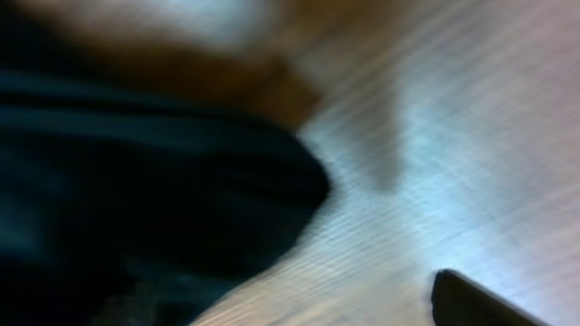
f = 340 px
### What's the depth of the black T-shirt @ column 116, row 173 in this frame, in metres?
around 0.104 metres

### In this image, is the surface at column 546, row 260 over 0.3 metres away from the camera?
no

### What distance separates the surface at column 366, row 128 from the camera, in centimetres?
around 10.2 centimetres

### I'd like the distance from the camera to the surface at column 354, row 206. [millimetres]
around 118 millimetres

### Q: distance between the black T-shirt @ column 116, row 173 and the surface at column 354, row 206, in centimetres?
around 7.7 centimetres

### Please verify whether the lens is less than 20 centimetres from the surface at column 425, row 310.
yes

